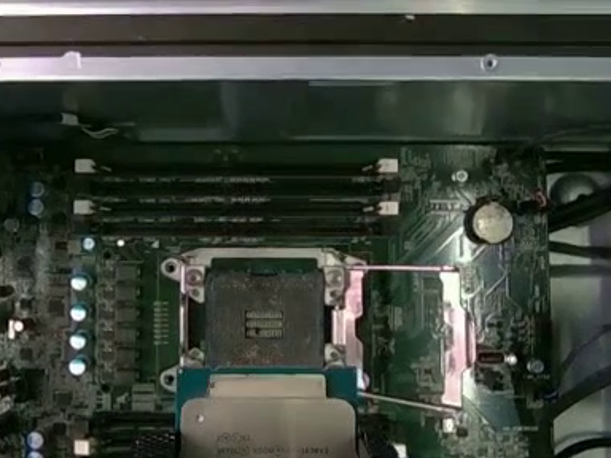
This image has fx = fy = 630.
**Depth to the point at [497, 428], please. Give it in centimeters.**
32.7

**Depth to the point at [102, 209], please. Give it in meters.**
0.304

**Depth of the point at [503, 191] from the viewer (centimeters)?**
33.3

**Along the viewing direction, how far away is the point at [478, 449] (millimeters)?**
326

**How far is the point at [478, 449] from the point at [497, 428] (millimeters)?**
14

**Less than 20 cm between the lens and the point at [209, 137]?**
no

